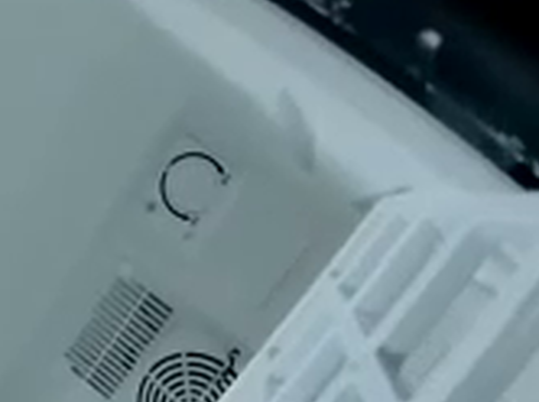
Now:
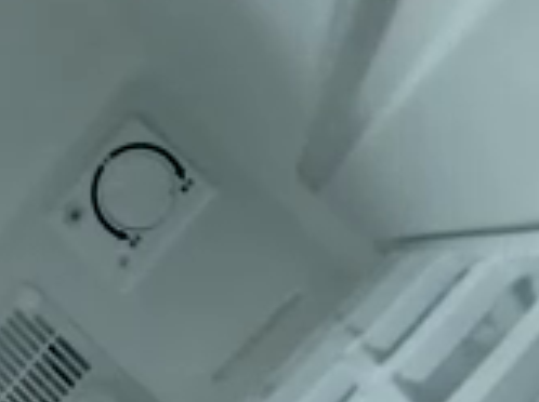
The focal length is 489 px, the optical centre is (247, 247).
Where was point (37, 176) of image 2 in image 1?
[121, 183]
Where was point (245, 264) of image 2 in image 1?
[272, 226]
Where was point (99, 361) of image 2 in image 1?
[179, 305]
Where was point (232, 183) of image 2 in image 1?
[256, 172]
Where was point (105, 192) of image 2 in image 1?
[170, 189]
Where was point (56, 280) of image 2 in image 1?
[143, 253]
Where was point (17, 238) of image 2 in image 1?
[112, 227]
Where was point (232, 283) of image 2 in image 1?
[265, 241]
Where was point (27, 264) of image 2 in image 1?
[121, 244]
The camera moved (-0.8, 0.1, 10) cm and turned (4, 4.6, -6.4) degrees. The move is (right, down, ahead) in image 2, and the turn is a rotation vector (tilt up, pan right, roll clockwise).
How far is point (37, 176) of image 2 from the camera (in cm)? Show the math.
In image 1: (121, 183)
Lens distortion: too large to triangulate
Depth ≈ 22.2 cm
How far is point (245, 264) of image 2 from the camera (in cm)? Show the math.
In image 1: (272, 226)
Lens distortion: small
With the camera's turn undone = (272, 226) rotated by (-4, -4.6, 6.4) degrees = (233, 261)
Shift in x = 233 − 245 = -12 px
Pixels from centre = 233 − 247 = -14 px
Depth = (focal length × move right − pixels from centre × move ahead) ÷ shift = (489 × (-0.8) − (-14) × 10) ÷ (-12) = (-391.2 − (-140)) ÷ (-12) = -251.2 ÷ (-12) = 20.9 cm
